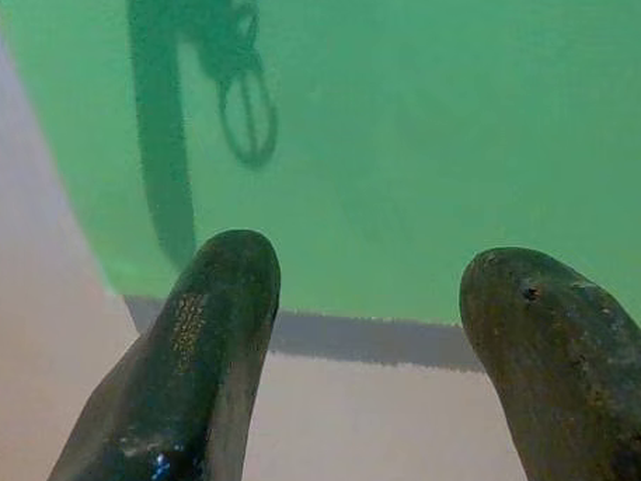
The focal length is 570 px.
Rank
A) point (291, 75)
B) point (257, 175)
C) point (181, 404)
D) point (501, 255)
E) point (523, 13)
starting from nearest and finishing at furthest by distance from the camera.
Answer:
point (181, 404) < point (501, 255) < point (523, 13) < point (291, 75) < point (257, 175)

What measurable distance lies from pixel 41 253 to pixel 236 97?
7.01 inches

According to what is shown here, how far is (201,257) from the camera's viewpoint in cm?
8.7

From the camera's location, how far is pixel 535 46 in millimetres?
196

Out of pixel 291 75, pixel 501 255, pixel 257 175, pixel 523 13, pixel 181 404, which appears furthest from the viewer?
pixel 257 175

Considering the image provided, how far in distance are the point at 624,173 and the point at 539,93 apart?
0.049m

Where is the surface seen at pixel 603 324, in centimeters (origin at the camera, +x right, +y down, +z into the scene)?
(3.4, 1.0, 6.8)

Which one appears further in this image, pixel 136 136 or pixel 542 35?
pixel 136 136

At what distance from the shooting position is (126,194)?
27.7 centimetres

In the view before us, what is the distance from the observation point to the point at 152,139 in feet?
0.828

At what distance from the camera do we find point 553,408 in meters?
0.070

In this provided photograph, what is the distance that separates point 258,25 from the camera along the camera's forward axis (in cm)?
21.0

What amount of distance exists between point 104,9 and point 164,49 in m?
0.027

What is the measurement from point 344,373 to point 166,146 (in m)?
0.173

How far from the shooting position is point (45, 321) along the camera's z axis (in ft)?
1.242

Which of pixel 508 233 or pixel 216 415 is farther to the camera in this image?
pixel 508 233

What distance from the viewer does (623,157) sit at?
0.214 m

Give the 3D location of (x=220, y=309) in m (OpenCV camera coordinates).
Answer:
(-0.013, 0.009, 0.071)

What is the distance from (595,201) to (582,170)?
0.016m

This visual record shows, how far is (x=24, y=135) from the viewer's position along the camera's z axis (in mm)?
278

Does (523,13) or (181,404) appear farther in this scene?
(523,13)

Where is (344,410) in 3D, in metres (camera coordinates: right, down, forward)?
(0.015, 0.109, 0.368)

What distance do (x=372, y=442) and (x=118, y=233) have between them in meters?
0.219
